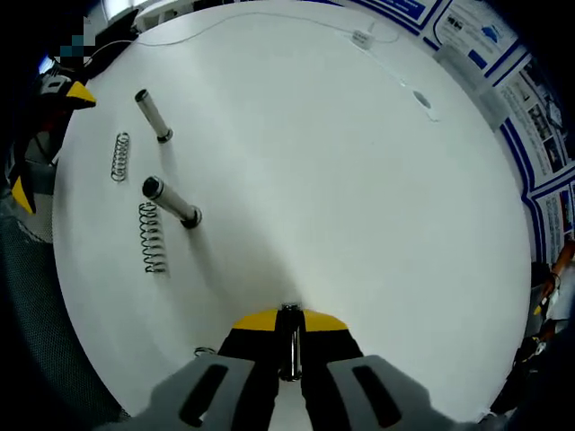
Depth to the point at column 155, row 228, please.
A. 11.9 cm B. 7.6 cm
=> A
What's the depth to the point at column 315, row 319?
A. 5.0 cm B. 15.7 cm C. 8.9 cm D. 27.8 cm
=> C
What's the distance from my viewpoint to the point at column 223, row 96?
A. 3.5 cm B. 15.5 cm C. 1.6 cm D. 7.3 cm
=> B
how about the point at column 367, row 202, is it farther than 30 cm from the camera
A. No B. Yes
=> A
